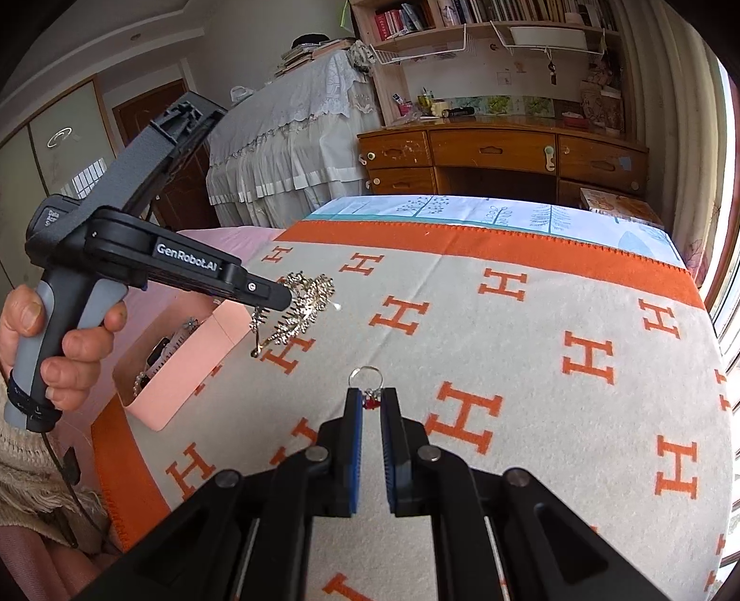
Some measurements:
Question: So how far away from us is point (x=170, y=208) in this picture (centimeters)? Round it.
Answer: 250 centimeters

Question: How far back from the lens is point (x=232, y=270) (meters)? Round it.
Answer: 0.13 meters

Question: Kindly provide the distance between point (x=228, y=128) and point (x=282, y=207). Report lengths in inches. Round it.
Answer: 38 inches

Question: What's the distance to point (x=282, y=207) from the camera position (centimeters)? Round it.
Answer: 157 centimeters

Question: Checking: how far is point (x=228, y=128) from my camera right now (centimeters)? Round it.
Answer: 172 centimeters

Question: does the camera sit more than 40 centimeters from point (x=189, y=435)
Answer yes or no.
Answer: no

